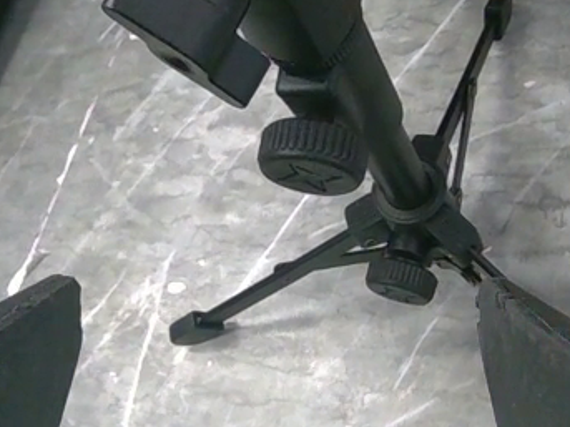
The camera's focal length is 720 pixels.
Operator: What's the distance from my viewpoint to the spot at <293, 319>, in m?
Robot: roughly 0.292 m
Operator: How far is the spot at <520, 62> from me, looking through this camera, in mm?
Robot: roughly 295 mm
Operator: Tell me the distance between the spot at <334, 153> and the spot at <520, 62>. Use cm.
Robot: roughly 18.9 cm
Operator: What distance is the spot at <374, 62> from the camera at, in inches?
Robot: roughly 5.9 in
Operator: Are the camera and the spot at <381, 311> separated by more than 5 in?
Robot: yes
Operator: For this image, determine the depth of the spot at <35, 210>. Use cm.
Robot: roughly 36.1 cm
